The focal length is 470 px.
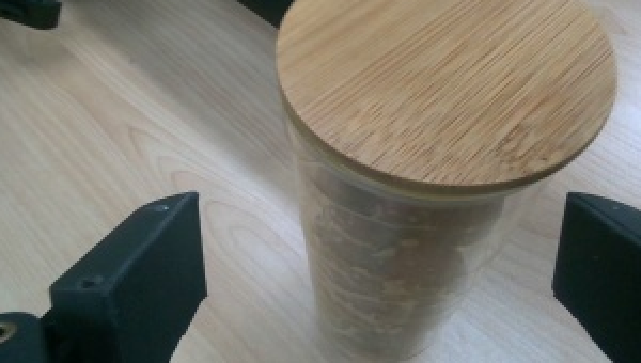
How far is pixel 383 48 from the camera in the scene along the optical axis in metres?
0.09

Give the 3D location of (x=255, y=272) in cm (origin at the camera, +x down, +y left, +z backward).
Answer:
(4.6, 3.2, -23.6)

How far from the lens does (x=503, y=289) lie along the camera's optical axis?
0.23 m

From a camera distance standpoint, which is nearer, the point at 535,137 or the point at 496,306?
the point at 535,137

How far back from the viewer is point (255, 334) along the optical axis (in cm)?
21.9

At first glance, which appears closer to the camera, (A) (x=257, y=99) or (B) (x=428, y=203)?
(B) (x=428, y=203)

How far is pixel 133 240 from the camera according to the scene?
7.6 cm

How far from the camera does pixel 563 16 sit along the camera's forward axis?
9.7 cm

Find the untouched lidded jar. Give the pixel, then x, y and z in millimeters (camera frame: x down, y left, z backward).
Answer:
[424,178], at (-1, -18, -78)

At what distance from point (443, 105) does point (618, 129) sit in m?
0.24

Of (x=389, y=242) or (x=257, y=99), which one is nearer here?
(x=389, y=242)

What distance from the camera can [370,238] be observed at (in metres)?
0.10

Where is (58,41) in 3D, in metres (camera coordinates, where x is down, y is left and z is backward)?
(-0.098, 0.183, -0.334)

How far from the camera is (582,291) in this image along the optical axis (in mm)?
85

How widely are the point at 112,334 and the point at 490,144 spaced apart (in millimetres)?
67

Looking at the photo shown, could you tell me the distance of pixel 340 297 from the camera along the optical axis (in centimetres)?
15.2

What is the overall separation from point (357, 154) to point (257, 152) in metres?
0.20

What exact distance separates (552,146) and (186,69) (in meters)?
0.28
